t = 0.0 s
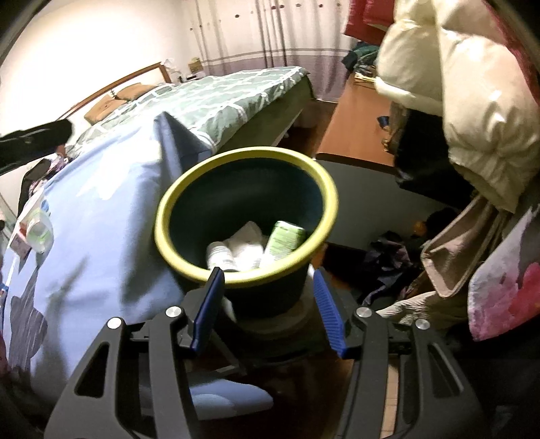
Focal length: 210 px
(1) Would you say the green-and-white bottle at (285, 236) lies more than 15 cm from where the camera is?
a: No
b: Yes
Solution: b: Yes
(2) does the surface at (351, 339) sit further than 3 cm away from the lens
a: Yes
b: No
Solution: a: Yes
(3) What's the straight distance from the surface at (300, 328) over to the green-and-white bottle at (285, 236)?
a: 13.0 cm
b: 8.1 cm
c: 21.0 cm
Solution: c: 21.0 cm
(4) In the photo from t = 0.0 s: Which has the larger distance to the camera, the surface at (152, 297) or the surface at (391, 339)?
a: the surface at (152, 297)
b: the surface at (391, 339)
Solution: a: the surface at (152, 297)
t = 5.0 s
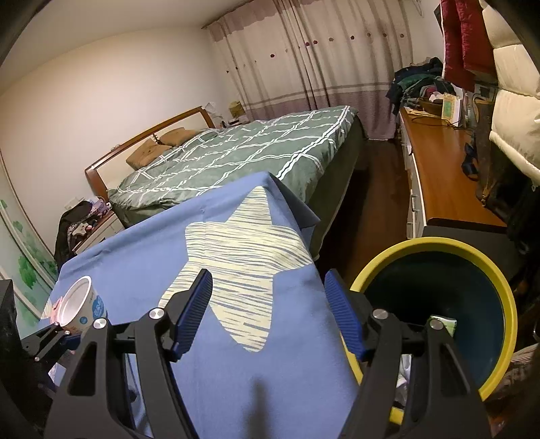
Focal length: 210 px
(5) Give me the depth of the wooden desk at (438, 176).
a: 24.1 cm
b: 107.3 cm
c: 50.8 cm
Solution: c: 50.8 cm
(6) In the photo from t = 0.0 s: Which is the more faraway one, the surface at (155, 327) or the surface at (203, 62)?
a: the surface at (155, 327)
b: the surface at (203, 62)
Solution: b: the surface at (203, 62)
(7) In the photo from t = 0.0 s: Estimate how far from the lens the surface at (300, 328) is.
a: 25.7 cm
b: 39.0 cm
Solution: b: 39.0 cm
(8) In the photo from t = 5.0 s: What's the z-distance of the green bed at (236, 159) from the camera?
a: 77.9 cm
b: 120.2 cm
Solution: b: 120.2 cm
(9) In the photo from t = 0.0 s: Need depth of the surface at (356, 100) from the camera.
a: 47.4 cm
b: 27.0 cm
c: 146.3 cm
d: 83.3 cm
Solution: d: 83.3 cm
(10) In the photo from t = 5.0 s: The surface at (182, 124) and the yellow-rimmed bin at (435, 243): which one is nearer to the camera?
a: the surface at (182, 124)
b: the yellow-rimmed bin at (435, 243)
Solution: b: the yellow-rimmed bin at (435, 243)
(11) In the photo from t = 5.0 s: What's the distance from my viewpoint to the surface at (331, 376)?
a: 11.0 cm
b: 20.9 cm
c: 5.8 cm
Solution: a: 11.0 cm
